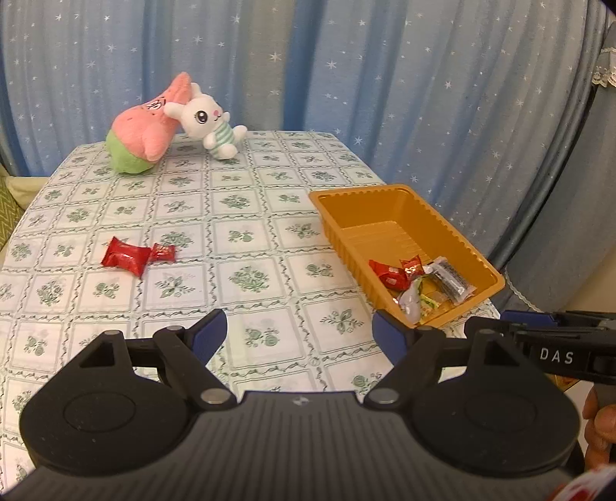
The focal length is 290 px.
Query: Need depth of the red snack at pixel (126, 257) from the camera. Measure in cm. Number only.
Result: 34.1
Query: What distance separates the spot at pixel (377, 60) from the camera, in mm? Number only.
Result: 763
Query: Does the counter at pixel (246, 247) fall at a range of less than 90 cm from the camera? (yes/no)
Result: Yes.
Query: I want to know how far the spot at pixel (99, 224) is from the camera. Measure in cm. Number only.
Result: 40.3
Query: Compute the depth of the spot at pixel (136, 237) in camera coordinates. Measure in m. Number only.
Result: 0.402
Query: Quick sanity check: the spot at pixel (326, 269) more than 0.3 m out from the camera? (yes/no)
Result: Yes.
